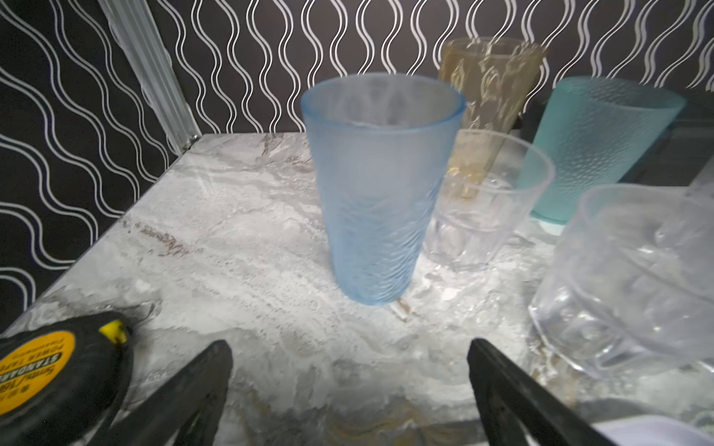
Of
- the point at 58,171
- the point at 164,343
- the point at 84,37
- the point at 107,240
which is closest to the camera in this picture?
the point at 164,343

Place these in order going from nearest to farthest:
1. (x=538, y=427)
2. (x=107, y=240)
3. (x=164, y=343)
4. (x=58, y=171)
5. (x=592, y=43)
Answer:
(x=538, y=427), (x=164, y=343), (x=107, y=240), (x=58, y=171), (x=592, y=43)

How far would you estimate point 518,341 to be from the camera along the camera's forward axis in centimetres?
17.3

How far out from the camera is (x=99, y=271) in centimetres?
22.0

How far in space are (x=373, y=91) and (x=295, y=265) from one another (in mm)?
148

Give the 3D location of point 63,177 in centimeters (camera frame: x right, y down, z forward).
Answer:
(-32.8, -3.4, 28.3)

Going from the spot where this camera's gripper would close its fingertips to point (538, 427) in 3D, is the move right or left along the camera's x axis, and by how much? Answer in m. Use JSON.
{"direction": "right", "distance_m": 0.046}

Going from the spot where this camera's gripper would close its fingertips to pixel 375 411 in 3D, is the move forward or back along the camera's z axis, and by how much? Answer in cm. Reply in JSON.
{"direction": "forward", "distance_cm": 5.1}

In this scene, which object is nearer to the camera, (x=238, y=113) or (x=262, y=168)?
(x=262, y=168)

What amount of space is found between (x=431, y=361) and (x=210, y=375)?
0.444 ft

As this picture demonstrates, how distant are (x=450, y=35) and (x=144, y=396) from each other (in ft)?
1.665

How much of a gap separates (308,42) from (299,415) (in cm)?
43.4

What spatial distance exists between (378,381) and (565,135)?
236 millimetres

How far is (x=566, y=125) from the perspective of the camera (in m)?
0.208

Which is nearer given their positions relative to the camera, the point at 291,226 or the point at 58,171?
the point at 291,226

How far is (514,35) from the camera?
1.247 feet

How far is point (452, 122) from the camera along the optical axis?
104 millimetres

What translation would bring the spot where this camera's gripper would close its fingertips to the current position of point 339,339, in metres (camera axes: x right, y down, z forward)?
(-0.009, 0.035, 0.081)

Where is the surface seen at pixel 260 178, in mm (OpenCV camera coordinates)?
(-117, -38, 323)

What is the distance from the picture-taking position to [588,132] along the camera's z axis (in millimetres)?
198

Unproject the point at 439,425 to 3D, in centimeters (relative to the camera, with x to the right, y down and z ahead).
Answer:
(5.0, 11.4, 14.1)

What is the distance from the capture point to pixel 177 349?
6.80 inches

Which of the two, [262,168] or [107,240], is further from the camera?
[262,168]

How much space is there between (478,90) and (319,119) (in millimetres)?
169

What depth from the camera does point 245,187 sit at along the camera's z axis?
1.020 ft

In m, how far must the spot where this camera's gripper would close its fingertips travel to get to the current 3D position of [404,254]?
0.075

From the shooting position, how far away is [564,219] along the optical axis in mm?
254
